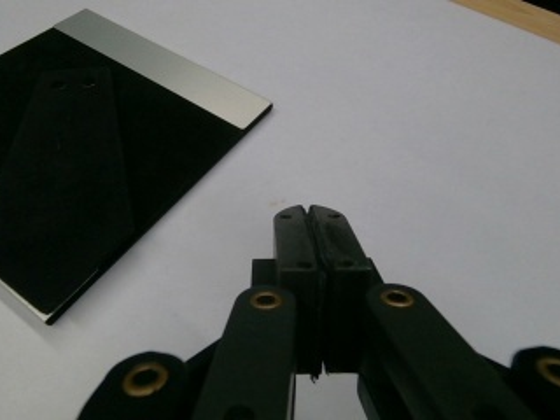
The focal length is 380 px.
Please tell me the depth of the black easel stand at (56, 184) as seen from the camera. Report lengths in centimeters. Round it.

18 cm

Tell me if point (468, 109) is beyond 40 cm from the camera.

no

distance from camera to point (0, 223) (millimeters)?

166 mm

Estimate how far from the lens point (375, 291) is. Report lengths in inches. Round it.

3 in

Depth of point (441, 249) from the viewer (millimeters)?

186 mm

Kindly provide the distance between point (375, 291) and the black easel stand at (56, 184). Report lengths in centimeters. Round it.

17 cm

